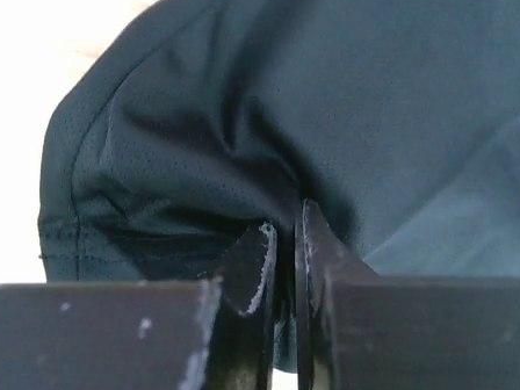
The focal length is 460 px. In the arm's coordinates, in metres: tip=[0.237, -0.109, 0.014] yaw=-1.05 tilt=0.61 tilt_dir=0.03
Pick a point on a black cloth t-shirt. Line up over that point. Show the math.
Black cloth t-shirt: at (432, 57)
Spot straight below the gripper: (288, 206)
Gap right in the picture: about 0.048 m
Gap up in the picture: about 0.047 m
Picture right, in the arm's axes = (cos(yaw), sin(yaw)) = (cos(-1.05), sin(-1.05)) = (0.498, -0.867)
Picture up, in the arm's axes = (-sin(yaw), cos(yaw)) = (0.867, 0.498)
Move = gap right * picture right + gap up * picture up = 0.048 * (0.498, -0.867) + 0.047 * (0.867, 0.498) = (0.065, -0.018) m
Target = tip + move = (0.237, -0.109) + (0.065, -0.018) = (0.302, -0.127) m
Length of the move = sqrt(0.065^2 + (-0.018)^2) = 0.067 m
Lined up to begin with (within 0.02 m)? 0.067 >= 0.02, so no
